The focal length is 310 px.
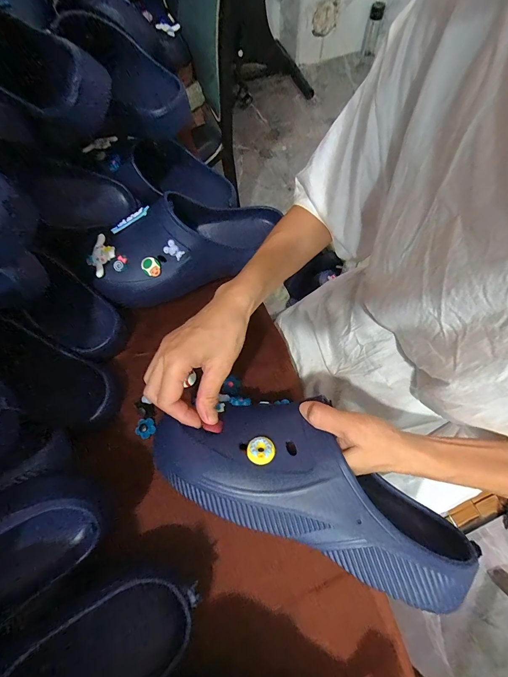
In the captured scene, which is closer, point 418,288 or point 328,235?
point 418,288

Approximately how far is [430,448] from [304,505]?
4.84 inches

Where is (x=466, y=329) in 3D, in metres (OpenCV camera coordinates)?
(0.170, -0.007, 0.247)

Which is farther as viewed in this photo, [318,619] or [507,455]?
[318,619]

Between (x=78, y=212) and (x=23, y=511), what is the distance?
39.8 cm

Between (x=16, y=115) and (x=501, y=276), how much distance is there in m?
0.566

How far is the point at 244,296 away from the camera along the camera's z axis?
29.8 centimetres

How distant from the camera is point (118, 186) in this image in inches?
19.51

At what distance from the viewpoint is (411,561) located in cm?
23.3

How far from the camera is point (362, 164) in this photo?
0.973 ft

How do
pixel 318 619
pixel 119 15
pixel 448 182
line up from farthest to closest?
pixel 119 15
pixel 318 619
pixel 448 182

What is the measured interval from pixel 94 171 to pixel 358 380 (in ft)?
1.668

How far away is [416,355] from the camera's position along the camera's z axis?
0.325 metres

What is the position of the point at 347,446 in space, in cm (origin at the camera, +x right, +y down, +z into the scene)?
(8.1, 9.3, 26.7)

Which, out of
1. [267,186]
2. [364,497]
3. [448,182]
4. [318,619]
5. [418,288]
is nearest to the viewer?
[448,182]

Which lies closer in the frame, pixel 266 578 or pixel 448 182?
pixel 448 182

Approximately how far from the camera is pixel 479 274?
0.688 feet

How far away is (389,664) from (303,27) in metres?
2.311

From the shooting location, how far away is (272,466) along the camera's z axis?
0.264 m

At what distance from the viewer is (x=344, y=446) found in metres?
0.269

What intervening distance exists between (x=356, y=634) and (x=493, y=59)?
483 mm

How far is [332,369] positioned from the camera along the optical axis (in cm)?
47.2

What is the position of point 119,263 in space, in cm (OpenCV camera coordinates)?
(-18.8, -10.5, 43.3)
